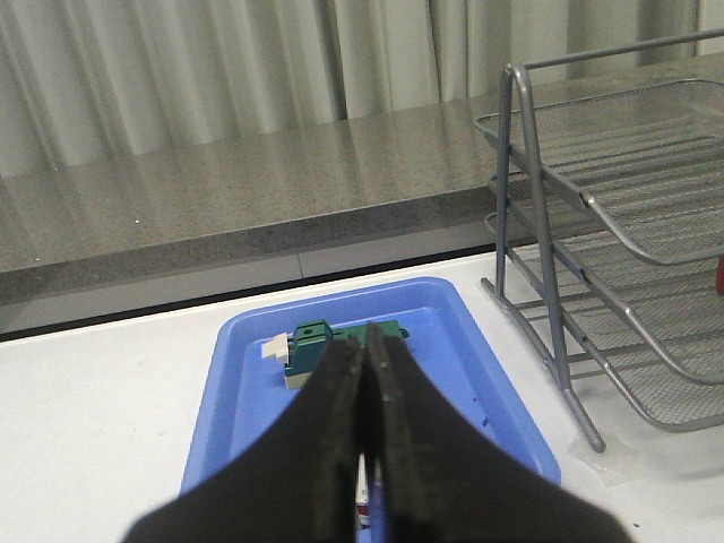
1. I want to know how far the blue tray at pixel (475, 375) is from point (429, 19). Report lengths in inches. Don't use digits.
thirty-six inches
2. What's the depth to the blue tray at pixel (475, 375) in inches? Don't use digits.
nineteen inches
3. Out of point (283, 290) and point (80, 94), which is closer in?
point (283, 290)
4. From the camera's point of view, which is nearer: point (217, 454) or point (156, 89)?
point (217, 454)
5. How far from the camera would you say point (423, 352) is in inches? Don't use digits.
twenty-two inches
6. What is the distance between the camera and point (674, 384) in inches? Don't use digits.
eighteen inches
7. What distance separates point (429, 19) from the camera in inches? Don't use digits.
forty-seven inches
